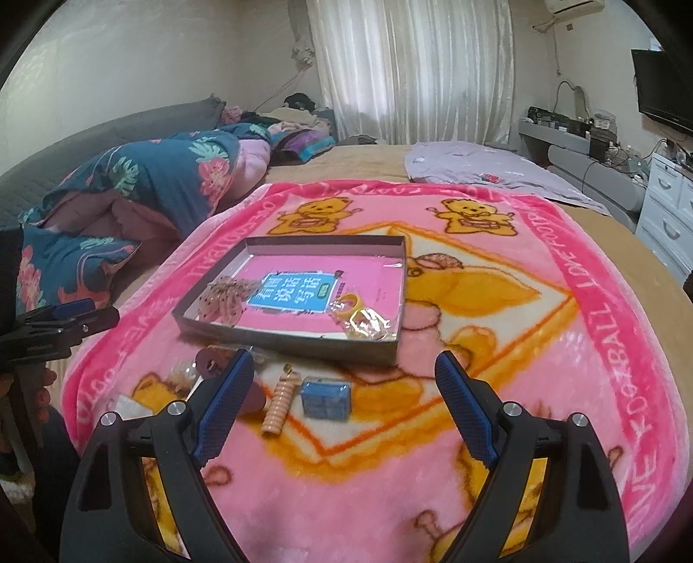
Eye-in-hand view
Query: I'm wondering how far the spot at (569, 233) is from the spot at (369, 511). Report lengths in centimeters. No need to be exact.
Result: 66 centimeters
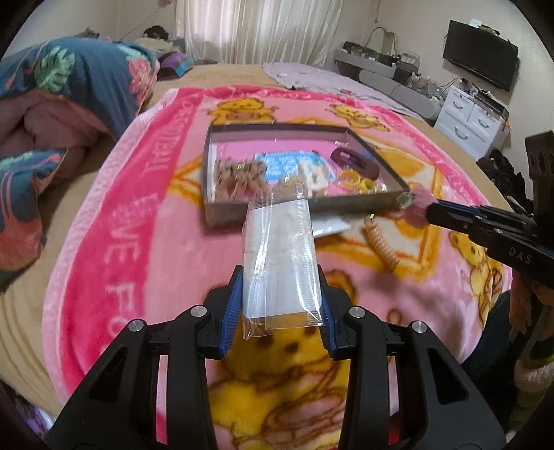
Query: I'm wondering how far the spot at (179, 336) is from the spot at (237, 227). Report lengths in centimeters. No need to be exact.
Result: 19 centimeters
